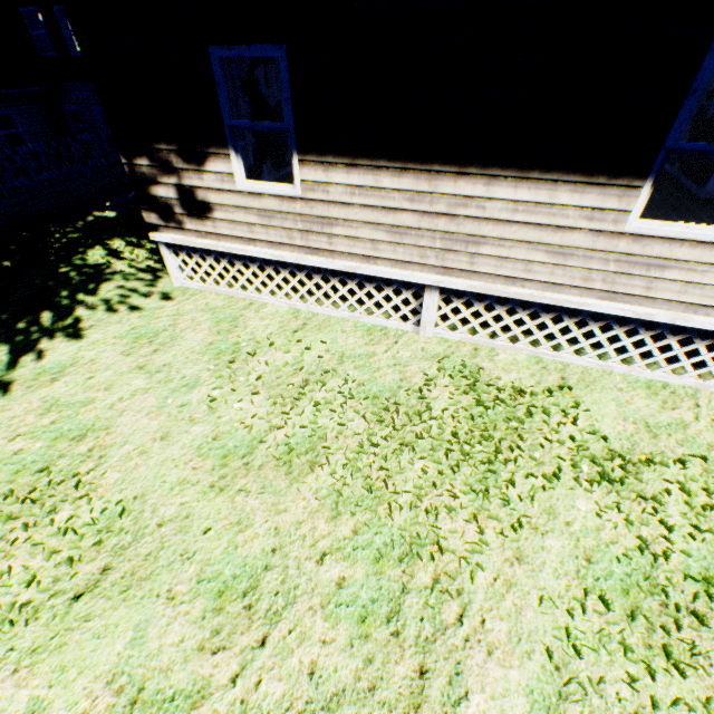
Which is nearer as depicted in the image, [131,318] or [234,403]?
[234,403]

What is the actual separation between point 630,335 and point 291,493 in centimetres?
577

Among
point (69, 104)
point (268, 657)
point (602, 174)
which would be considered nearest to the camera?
point (268, 657)

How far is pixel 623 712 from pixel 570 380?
3470mm

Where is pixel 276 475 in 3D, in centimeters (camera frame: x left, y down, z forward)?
(88, 129, 387)

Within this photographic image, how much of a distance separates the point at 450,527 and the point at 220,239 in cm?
543

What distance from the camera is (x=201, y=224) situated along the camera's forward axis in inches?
233

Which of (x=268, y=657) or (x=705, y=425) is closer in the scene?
(x=268, y=657)

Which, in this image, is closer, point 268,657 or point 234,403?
point 268,657

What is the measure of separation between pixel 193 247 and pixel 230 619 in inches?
226

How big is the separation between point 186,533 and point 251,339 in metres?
3.04

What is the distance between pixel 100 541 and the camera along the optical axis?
3.32 meters

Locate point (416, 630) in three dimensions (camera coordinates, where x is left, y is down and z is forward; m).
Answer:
(-0.47, 2.17, 2.83)

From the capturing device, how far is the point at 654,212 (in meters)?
7.23

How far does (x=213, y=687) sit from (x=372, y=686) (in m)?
1.14

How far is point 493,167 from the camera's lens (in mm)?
4031

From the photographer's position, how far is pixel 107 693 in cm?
256

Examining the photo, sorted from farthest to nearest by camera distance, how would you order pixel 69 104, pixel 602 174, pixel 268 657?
pixel 69 104 > pixel 602 174 > pixel 268 657

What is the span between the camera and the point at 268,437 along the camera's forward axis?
168 inches

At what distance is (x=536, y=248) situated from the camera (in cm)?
440

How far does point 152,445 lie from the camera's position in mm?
4180

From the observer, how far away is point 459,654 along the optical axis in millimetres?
2715

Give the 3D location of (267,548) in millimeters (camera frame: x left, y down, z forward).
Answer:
(831, 1771, 3305)
